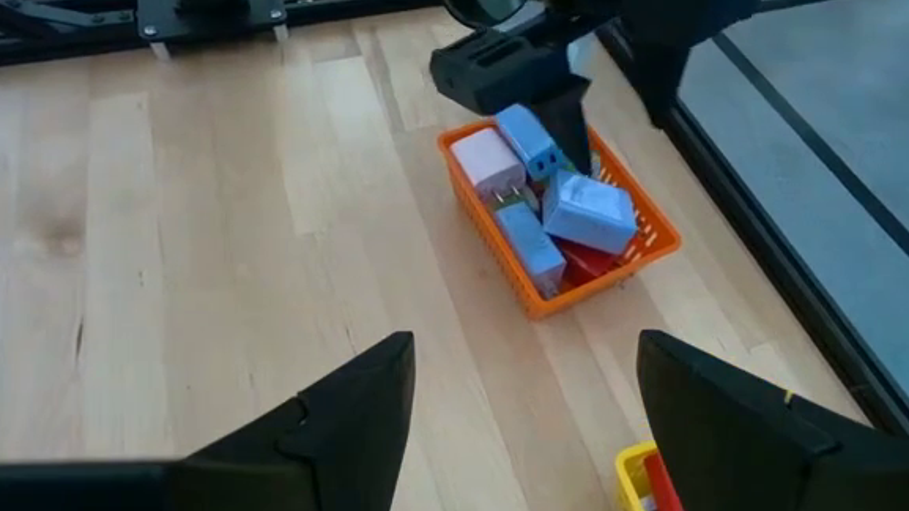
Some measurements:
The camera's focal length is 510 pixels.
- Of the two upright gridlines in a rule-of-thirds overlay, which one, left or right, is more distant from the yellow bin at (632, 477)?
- left
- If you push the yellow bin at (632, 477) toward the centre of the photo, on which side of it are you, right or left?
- right
